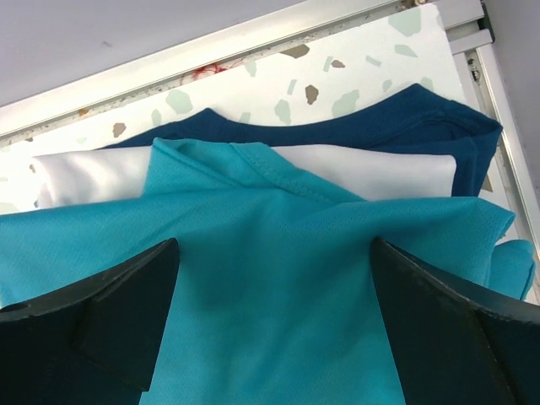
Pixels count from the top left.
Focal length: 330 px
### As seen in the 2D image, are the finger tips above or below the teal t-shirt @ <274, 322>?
above

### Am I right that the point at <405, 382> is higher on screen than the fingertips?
no

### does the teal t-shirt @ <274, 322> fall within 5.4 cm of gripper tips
yes

